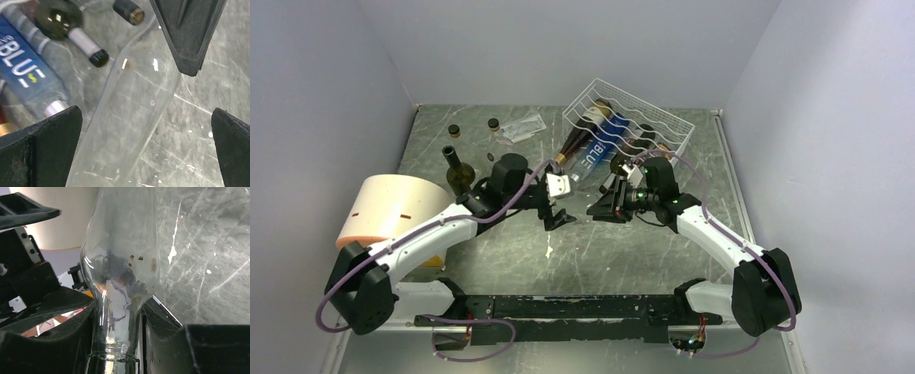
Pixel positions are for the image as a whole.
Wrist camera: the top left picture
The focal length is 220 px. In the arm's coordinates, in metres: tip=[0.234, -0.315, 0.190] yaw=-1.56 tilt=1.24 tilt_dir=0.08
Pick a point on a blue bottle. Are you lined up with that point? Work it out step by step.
Blue bottle: pixel (15, 59)
Going straight down, the gripper lands at: (173, 141)
Error right in the image ≈ -0.221 m
Error up in the image ≈ 0.106 m
Image right, in the arm's axes = (cos(yaw), sin(yaw)) = (cos(-1.56), sin(-1.56)) = (0.011, -1.000)
Image up, in the arm's axes = (-sin(yaw), cos(yaw)) = (1.000, 0.011)
Move = error right × image right + error up × image up = -0.221 × (0.011, -1.000) + 0.106 × (1.000, 0.011) = (0.104, 0.222) m
Goal = tip + move = (0.234, -0.315) + (0.104, 0.222) = (0.338, -0.093) m
Length of the move = √(0.104² + 0.222²) = 0.245 m
Lined up (within 0.02 m)? 0.245 ≥ 0.02, so no
